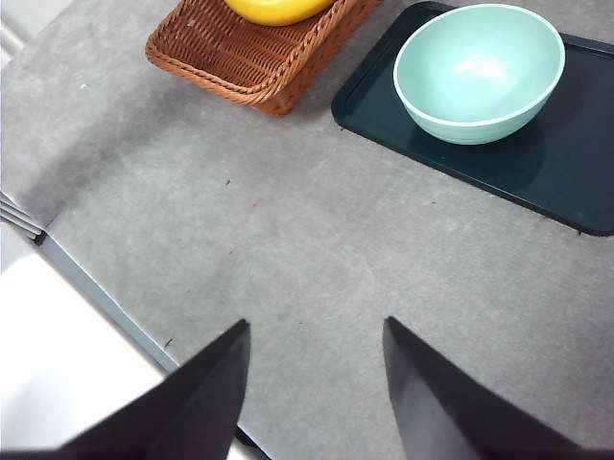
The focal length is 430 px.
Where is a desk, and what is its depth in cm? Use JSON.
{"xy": [288, 258], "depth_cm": 36.7}
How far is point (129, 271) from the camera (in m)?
0.41
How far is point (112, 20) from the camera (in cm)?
62.2
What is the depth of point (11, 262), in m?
0.47
